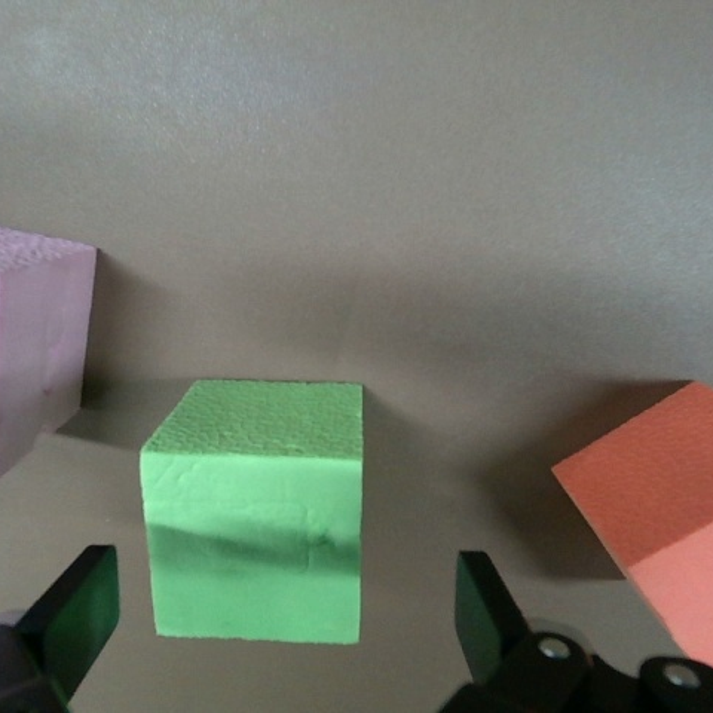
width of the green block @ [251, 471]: 2.3 inches
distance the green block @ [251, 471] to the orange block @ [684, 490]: 5.0 inches
